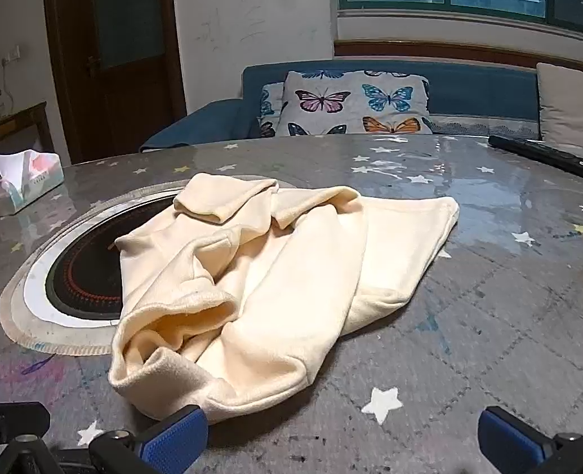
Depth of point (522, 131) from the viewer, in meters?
1.697 m
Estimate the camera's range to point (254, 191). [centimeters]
41.3 cm
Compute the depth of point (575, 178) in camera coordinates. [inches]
17.6 in
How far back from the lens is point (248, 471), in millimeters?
163 mm
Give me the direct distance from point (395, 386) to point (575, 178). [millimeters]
430 mm
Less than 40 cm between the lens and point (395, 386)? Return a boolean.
true
